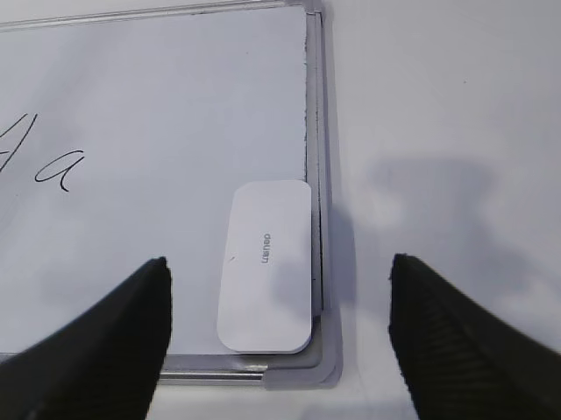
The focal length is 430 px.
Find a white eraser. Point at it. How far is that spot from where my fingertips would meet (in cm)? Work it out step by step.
Where the fingertips would meet: pixel (278, 284), depth ≈ 12.1 cm
White eraser: pixel (267, 265), depth ≈ 29.0 cm
Forward = object depth - fingertip depth = 29.0 - 12.1 = 16.9 cm
Right of the fingertips ≈ -0.9 cm
Down from the fingertips ≈ 2.3 cm
Straight-line distance = sqrt(forward^2 + right^2 + down^2) = sqrt(16.9^2 + (-0.9)^2 + 2.3^2) = 17.1 cm
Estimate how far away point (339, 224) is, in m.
0.348
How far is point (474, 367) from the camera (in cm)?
7.3
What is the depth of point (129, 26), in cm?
53.5
